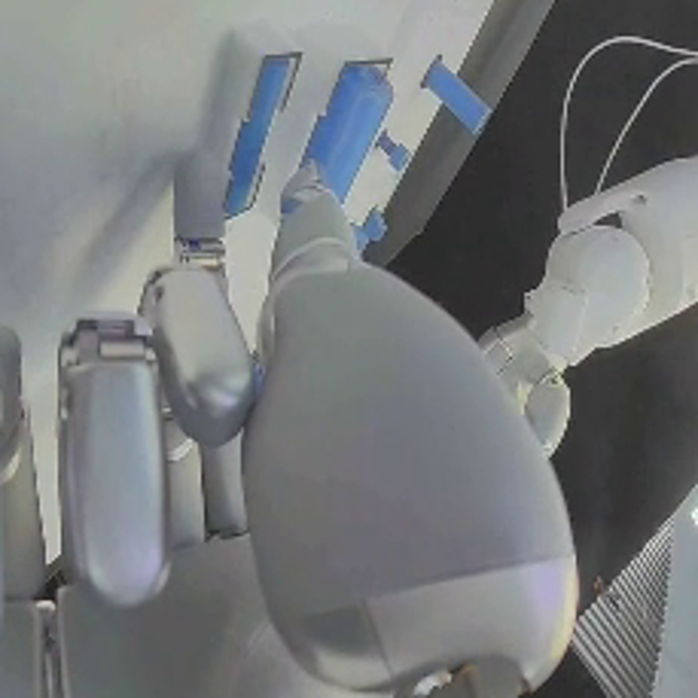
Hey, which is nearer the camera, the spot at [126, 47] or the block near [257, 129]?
the spot at [126, 47]
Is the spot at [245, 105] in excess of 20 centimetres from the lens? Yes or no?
no
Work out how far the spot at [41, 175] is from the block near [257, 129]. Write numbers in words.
six centimetres
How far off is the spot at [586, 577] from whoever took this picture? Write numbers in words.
one hundred ten centimetres
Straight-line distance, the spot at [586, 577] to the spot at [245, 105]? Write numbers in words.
one hundred thirty-nine centimetres
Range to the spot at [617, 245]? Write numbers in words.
thirty-three centimetres
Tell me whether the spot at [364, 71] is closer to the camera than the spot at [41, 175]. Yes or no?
no
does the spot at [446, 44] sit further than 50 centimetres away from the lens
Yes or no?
no
